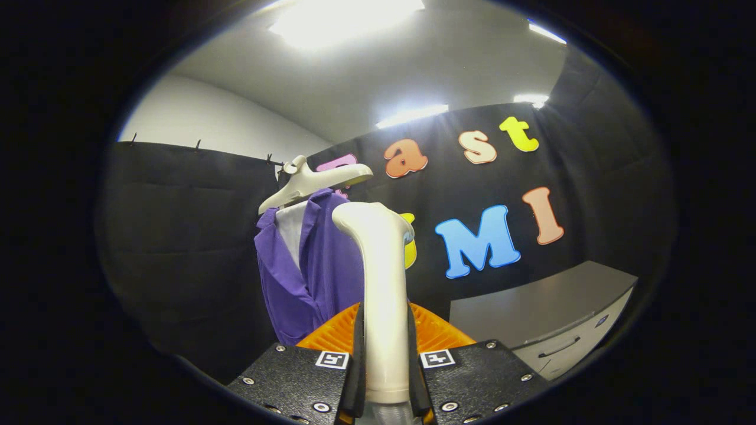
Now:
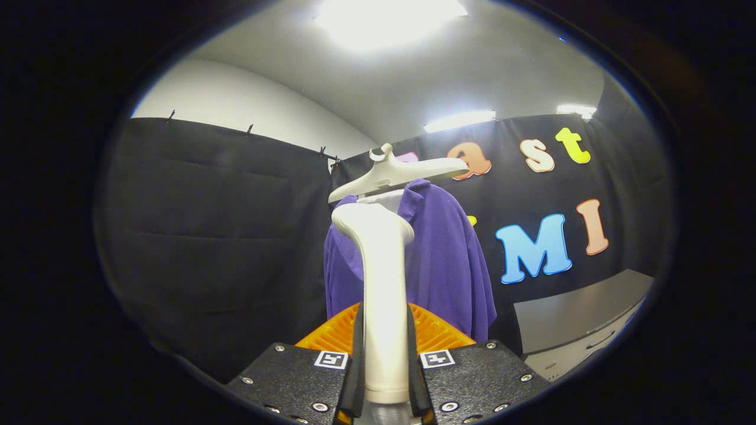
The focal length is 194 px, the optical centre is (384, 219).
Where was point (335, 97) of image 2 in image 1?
[286, 101]
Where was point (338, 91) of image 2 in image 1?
[288, 95]
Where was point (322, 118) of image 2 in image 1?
[273, 123]
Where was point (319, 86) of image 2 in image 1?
[270, 91]
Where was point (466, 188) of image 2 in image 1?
[404, 185]
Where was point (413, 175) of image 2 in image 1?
[320, 184]
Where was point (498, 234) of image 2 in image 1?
[438, 229]
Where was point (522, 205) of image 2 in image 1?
[462, 198]
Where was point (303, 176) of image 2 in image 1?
[251, 186]
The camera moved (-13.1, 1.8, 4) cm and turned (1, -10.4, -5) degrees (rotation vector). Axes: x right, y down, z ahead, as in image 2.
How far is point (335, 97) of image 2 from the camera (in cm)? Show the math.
Same point in image 1: (286, 101)
Lens distortion: too large to triangulate
Estimated depth ~ 200.6 cm
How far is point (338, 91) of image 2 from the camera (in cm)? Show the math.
Same point in image 1: (288, 95)
Lens distortion: too large to triangulate
Estimated depth ~ 189.1 cm
